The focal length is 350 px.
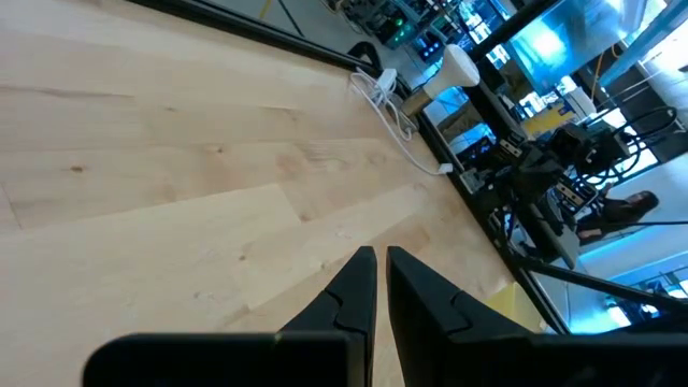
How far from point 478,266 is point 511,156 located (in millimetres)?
215

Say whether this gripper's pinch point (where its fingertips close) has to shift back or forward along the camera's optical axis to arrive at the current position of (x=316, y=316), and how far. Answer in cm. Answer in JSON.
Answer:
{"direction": "back", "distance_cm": 4.6}

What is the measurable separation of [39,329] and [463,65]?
0.681 metres

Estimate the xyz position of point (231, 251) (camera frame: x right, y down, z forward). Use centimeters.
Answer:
(-8.7, 4.1, 26.2)

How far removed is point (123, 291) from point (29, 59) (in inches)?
6.69

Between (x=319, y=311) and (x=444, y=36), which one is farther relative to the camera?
(x=444, y=36)

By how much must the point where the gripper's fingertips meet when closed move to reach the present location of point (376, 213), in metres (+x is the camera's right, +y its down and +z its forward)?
(0.029, 0.002, 0.345)

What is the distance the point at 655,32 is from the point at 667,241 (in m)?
2.100

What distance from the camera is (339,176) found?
1.426 ft

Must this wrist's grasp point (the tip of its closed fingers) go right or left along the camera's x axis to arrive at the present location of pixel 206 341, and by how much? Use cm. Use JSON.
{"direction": "left", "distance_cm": 2.4}

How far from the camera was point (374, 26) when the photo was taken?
392.1 centimetres

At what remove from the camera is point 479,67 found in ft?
3.589

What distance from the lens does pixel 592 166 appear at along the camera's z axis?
617 mm

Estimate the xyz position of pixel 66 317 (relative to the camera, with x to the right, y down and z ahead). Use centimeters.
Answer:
(-14.0, 6.0, 17.1)

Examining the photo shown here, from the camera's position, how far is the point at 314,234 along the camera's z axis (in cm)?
34.2

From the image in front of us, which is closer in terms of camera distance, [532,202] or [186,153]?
[186,153]

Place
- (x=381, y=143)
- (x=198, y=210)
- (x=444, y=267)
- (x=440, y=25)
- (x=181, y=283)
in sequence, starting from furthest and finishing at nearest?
(x=440, y=25) → (x=381, y=143) → (x=444, y=267) → (x=198, y=210) → (x=181, y=283)

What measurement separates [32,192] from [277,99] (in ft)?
0.918

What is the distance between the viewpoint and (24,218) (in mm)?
180

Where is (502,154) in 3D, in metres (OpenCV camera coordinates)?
(0.299, -0.082, 0.666)

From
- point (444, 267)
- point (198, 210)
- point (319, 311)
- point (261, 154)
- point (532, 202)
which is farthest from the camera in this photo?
point (532, 202)

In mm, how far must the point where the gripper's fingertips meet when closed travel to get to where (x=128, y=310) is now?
162

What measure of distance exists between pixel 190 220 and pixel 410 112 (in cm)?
57.8

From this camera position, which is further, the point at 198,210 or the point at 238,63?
the point at 238,63

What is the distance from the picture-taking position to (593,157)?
60.9cm

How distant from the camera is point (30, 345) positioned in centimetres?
15.7

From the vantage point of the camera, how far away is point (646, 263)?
12.074 feet
